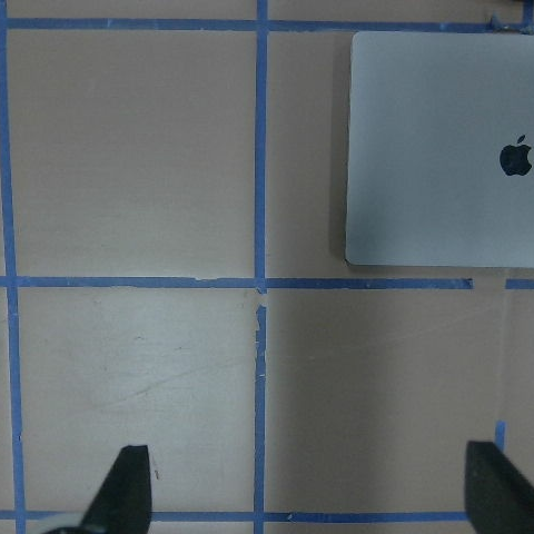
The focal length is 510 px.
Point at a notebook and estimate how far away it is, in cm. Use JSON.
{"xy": [485, 155], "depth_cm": 47.6}
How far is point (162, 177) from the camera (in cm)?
48.1
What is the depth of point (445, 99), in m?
0.470
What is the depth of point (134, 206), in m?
0.484
